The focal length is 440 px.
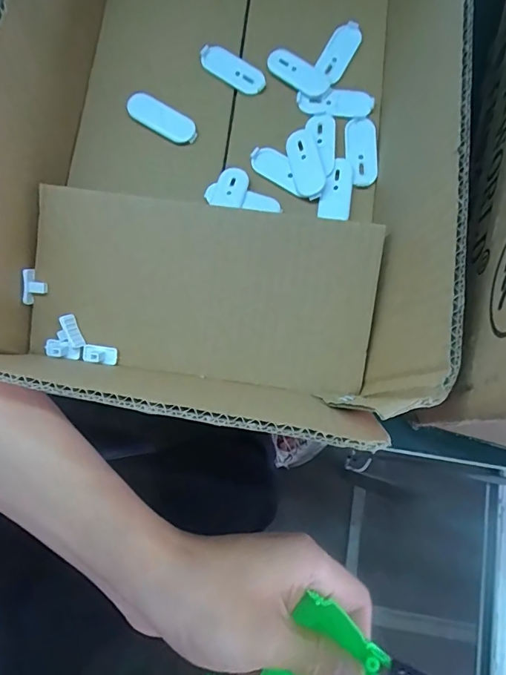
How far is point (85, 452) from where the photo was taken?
0.750 ft

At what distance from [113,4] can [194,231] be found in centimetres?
21.9

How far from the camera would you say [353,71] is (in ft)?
0.990

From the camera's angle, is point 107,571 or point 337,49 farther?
point 337,49

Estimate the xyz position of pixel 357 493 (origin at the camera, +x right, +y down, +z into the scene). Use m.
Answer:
(0.213, 0.317, 0.895)

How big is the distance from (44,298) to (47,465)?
96mm

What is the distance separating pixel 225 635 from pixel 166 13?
44.5 centimetres

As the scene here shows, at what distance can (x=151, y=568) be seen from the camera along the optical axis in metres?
0.203

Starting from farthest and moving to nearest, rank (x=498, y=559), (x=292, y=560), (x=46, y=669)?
(x=46, y=669) → (x=498, y=559) → (x=292, y=560)

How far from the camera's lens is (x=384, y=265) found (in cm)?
24.6

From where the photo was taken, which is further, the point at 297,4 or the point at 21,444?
the point at 297,4

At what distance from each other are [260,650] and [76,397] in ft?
0.472

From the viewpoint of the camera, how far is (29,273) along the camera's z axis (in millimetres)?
251

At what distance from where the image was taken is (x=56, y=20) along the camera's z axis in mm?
236

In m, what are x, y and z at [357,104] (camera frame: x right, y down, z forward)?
(0.069, -0.154, 0.292)

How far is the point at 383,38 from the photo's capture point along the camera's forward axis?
306 millimetres

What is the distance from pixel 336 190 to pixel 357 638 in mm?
246

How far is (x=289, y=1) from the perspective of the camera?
0.326 metres

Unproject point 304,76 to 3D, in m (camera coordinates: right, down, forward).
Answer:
(0.035, -0.178, 0.301)

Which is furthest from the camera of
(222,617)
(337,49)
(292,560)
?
(337,49)

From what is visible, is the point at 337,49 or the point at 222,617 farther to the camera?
the point at 337,49

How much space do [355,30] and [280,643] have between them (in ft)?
1.224

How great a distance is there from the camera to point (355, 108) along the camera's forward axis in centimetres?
29.2
